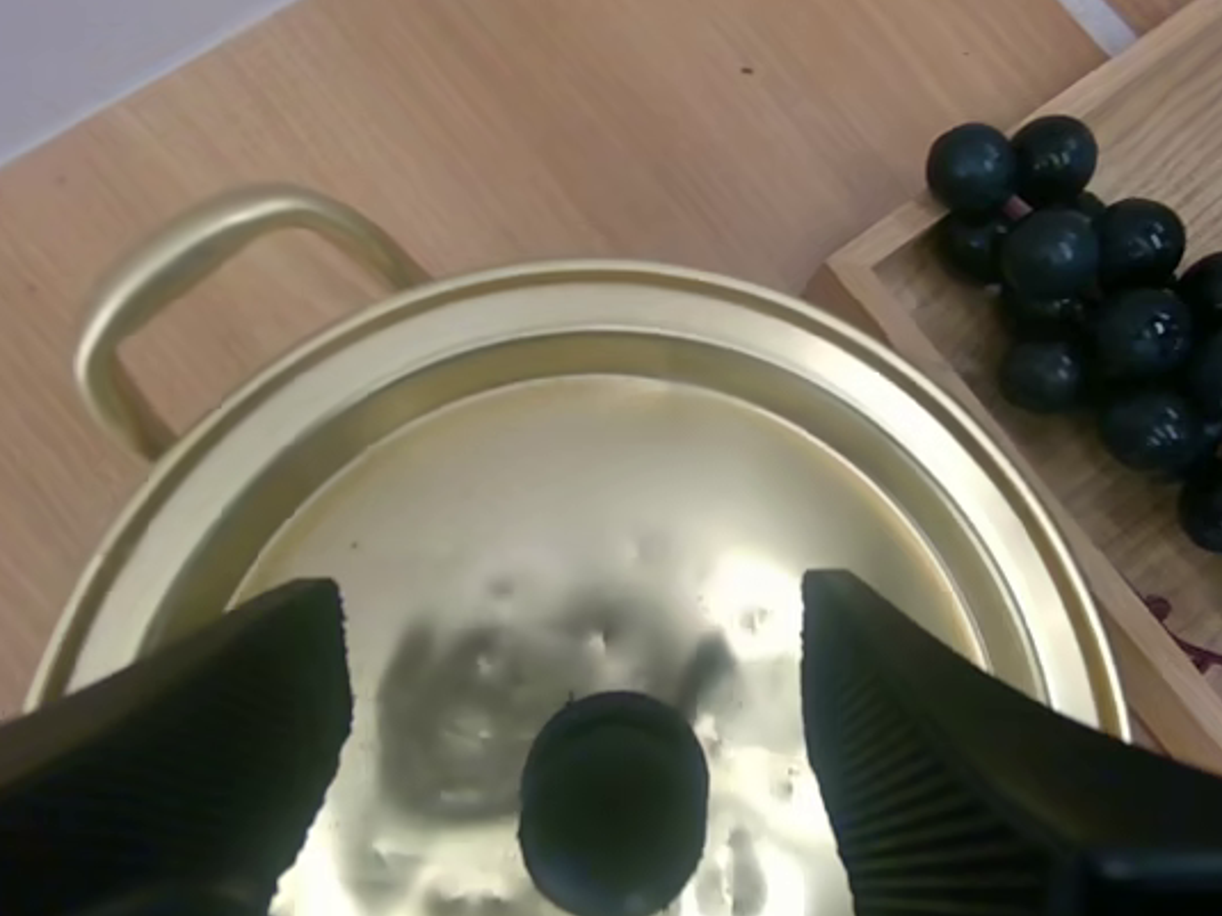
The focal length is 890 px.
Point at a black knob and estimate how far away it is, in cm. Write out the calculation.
Location: (611, 802)
Edge pixels: (519, 800), (706, 812)
Span in pixels = √((706 - 519)² + (812 - 800)²) = 187 px
Physical span ≈ 2.4 cm
Distance from the camera = focal length × physical span / span in pixels = 890 × 2.4 / 187 = 11.4 cm
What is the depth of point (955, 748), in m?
0.07
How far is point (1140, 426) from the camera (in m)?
0.19
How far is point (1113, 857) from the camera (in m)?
0.05
